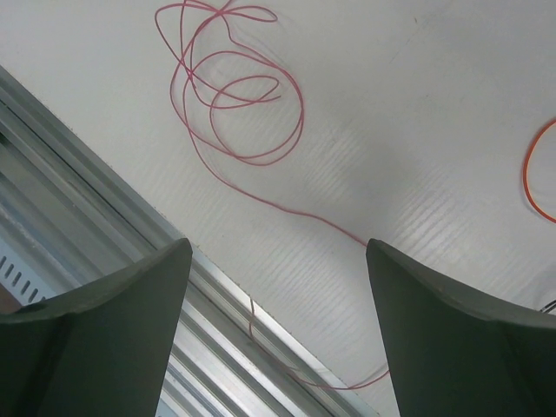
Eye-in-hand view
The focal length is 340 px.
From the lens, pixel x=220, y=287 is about 27.5 cm away.
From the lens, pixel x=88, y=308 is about 7.5 cm away.
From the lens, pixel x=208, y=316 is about 28.0 cm away.
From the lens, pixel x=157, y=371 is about 11.3 cm away.
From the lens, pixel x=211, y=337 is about 27.9 cm away.
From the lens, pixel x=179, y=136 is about 26.9 cm away.
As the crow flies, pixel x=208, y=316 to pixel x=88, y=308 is 21.5 cm.
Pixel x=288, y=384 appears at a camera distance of 27.0 cm.
